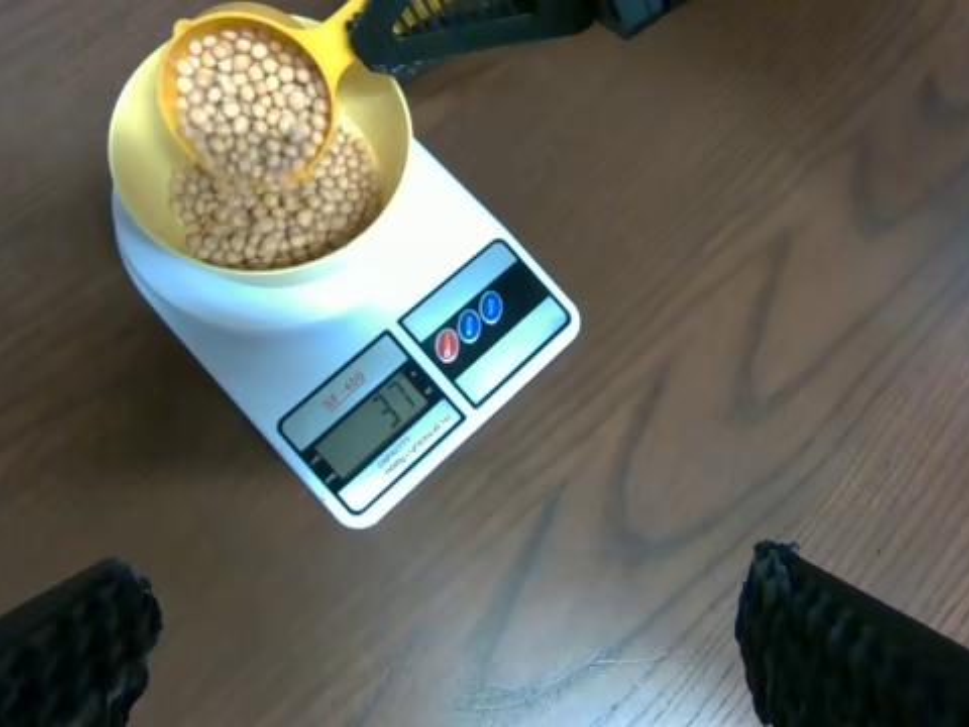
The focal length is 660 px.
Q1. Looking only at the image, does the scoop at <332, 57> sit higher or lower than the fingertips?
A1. higher

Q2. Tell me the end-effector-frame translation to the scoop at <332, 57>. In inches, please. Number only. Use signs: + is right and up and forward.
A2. [-1.6, +2.7, +7.2]

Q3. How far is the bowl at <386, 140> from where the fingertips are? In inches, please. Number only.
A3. 9.3

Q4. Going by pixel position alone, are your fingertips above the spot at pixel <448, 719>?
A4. yes

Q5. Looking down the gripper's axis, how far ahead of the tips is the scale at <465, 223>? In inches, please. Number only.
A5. 9.9

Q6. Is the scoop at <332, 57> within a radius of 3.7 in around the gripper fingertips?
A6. no

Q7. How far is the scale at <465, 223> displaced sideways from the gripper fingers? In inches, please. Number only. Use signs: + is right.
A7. +0.3

